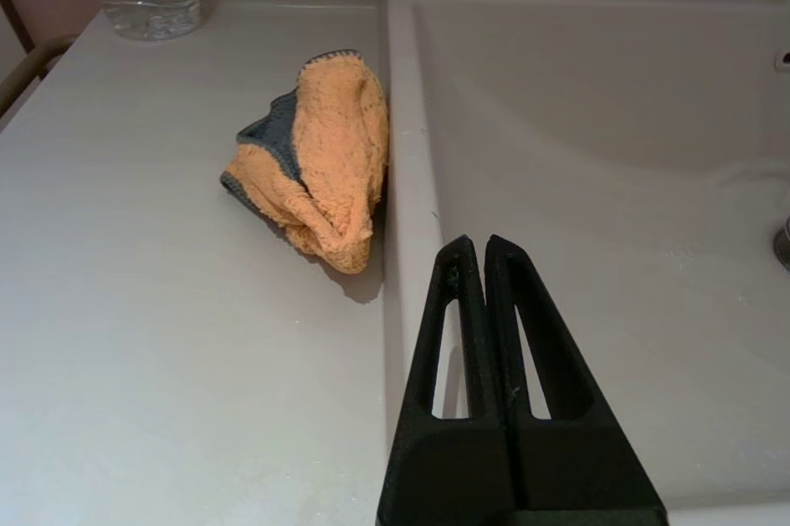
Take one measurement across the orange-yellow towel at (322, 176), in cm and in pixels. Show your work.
True span ≈ 7.3 cm
Edge pixels: (278, 228), (387, 102)
Span in pixels = √((387 − 278)² + (228 − 102)²) = 167 px
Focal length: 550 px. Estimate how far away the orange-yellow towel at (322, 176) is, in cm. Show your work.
Depth = focal length × true span ÷ span in pixels = 550 × 7.3 ÷ 167 = 24.0 cm
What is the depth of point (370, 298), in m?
0.252
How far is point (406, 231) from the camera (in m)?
0.178
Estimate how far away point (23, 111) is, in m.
0.338
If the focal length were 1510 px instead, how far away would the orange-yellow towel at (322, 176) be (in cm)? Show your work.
Depth = focal length × true span ÷ span in pixels = 1510 × 7.3 ÷ 167 = 66.0 cm
